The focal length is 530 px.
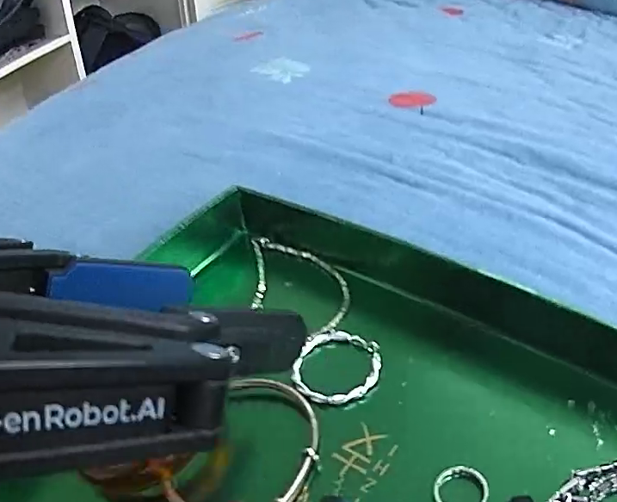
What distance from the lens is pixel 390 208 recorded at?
0.33m

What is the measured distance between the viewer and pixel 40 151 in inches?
21.54

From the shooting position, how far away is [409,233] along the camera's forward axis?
1.017ft

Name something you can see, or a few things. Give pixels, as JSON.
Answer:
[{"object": "plain ring", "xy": [459, 491]}]

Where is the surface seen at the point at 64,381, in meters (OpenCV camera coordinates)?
(-0.041, 0.019, 0.079)

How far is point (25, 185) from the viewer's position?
0.48 metres

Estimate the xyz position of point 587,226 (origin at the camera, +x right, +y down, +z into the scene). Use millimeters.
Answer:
(175, -22, 305)

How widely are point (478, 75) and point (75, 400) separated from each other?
539mm

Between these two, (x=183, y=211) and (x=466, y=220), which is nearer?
(x=466, y=220)

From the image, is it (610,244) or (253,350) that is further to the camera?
(610,244)

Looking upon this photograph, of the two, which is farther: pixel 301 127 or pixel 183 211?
pixel 301 127

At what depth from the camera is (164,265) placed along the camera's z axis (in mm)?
198

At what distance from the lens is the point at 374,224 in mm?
321

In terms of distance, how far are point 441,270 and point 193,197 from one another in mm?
204

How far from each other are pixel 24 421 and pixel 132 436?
22 millimetres

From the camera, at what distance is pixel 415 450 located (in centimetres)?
19.6

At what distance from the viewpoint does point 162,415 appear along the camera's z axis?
0.09 meters

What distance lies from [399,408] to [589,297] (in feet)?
0.42
